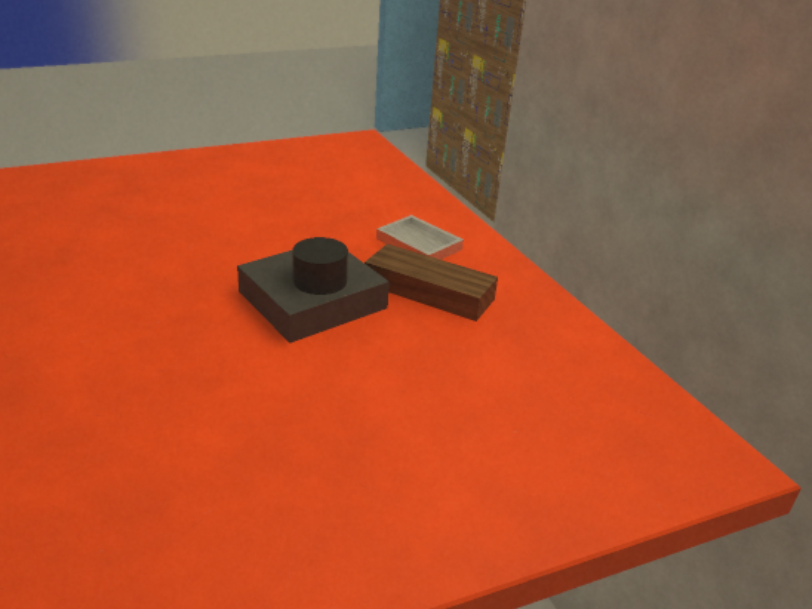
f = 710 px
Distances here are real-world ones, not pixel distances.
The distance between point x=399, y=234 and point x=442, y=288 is 152 mm.
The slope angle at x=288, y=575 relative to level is 0 deg.
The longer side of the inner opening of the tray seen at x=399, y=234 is 71 mm.
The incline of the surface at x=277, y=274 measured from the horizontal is 0 deg.
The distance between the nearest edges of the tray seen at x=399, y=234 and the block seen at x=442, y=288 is 25 mm.
